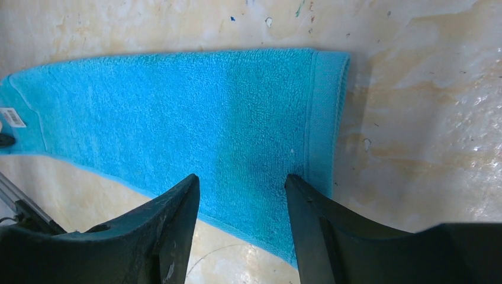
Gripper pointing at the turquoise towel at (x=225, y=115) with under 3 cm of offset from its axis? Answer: yes
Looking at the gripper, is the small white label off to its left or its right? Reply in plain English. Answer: From what I can see, left.
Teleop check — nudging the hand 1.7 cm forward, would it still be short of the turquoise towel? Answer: yes
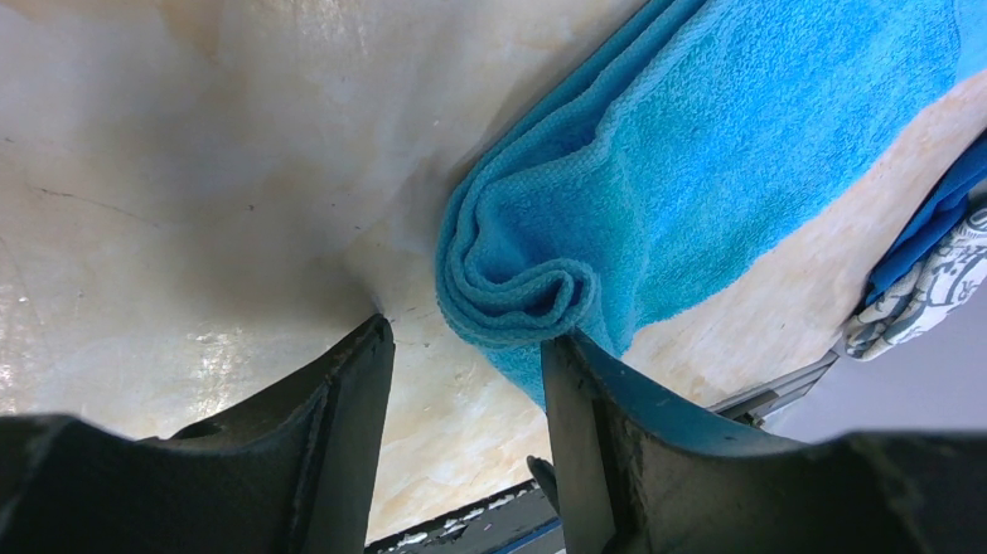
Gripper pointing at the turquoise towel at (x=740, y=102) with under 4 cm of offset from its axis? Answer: no
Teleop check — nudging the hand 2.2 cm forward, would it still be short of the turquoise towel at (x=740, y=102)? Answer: yes
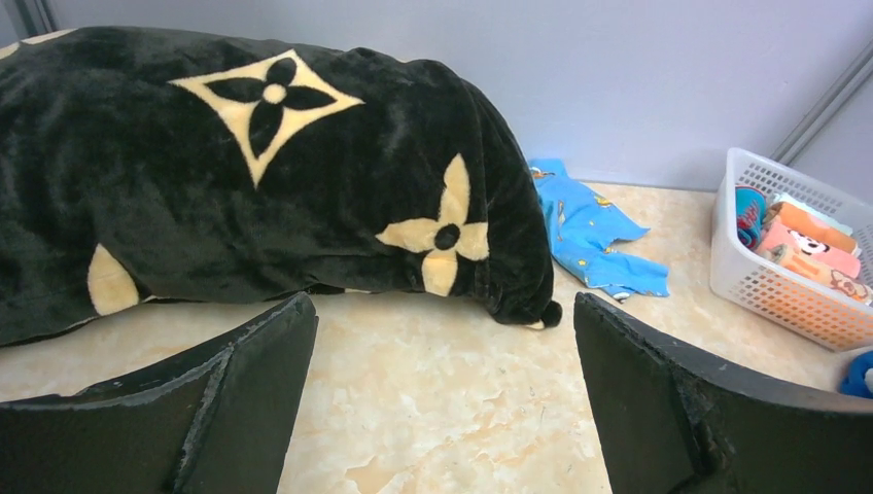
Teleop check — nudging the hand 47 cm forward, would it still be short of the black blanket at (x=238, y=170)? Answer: no
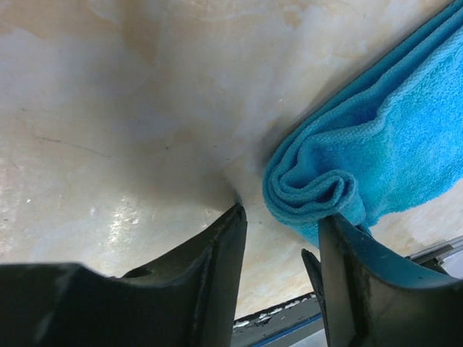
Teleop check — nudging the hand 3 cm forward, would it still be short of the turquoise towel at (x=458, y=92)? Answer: yes
